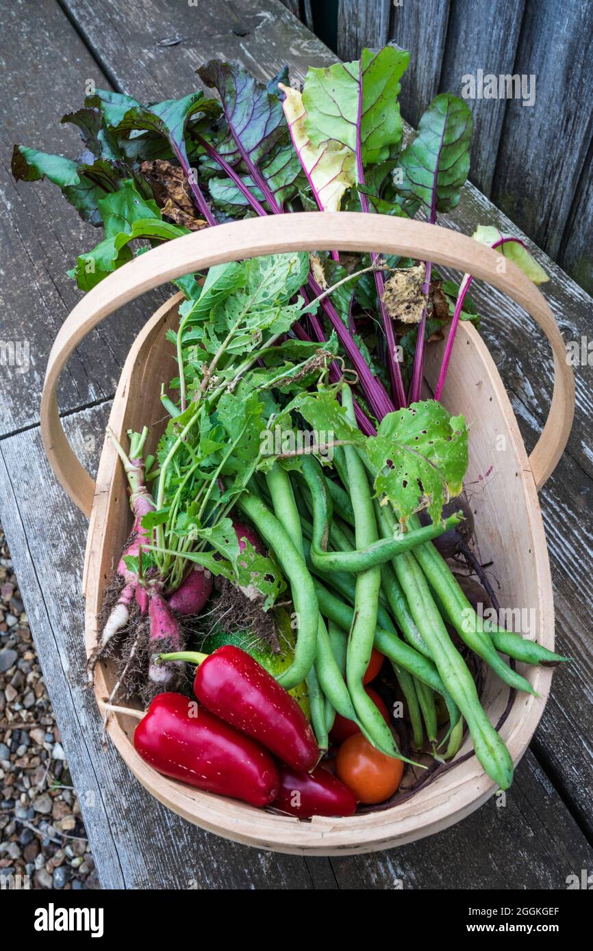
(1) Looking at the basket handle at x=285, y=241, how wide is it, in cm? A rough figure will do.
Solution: 23 centimetres.
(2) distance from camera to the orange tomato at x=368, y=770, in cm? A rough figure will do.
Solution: 56 centimetres.
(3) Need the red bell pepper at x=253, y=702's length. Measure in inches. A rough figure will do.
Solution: 4 inches.
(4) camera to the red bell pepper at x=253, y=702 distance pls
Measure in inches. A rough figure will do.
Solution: 21 inches.
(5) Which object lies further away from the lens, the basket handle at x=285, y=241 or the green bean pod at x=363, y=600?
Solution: The green bean pod.
